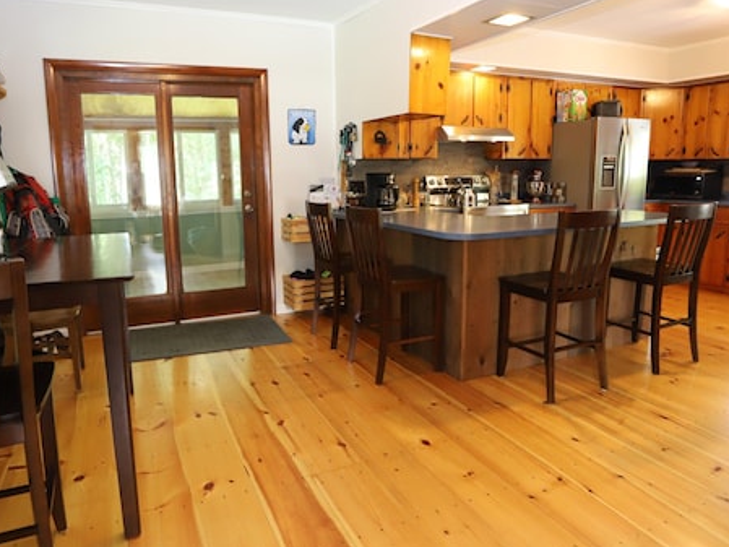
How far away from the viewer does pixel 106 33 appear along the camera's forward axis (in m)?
3.62

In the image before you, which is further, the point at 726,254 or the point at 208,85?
the point at 726,254

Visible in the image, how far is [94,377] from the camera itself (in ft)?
10.1

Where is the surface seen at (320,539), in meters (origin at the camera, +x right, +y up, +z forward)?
(-0.15, -0.88, 1.76)

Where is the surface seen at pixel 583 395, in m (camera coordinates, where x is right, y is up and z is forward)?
(1.16, -0.64, 2.85)

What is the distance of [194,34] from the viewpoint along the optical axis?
152 inches

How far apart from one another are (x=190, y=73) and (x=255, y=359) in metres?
2.25

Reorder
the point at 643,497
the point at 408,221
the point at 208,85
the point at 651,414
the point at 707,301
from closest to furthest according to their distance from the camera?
the point at 643,497
the point at 651,414
the point at 408,221
the point at 208,85
the point at 707,301

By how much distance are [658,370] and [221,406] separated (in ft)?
8.23

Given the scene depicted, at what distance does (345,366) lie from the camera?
327 cm

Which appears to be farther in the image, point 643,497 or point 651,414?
point 651,414

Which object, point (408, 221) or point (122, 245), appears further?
point (408, 221)

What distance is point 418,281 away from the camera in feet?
9.69

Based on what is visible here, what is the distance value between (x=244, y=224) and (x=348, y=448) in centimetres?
253

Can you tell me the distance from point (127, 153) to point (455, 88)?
9.58 ft

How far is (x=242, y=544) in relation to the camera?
5.69ft

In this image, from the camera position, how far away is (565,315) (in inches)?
131

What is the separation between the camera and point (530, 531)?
1806mm

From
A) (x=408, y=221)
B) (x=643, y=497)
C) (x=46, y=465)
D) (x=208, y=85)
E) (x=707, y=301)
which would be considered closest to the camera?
(x=46, y=465)

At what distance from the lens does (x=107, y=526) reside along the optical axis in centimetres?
180

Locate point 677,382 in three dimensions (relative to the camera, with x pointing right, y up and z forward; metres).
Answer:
(1.75, -0.61, 3.03)

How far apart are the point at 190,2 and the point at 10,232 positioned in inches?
80.2

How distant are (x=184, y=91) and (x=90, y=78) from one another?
663mm
